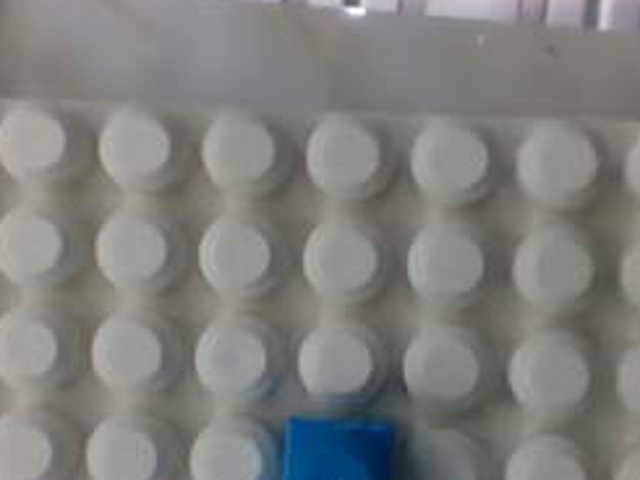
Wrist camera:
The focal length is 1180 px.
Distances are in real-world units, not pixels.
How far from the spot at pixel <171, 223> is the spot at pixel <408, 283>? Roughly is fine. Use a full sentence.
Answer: The distance from the spot at pixel <408, 283> to the spot at pixel <171, 223> is 3 inches.
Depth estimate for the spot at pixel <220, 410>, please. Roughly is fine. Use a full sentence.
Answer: The range from the camera to the spot at pixel <220, 410> is 14 inches.
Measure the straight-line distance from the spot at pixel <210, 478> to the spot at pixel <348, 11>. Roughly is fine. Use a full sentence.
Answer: A string stretched from the spot at pixel <210, 478> to the spot at pixel <348, 11> would measure 6 inches.
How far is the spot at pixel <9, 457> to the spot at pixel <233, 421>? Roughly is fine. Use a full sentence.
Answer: Measured point to point, the spot at pixel <9, 457> and the spot at pixel <233, 421> are 3 inches apart.
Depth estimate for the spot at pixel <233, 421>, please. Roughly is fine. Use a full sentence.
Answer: Relative to the camera, the spot at pixel <233, 421> sits at a depth of 14 inches.
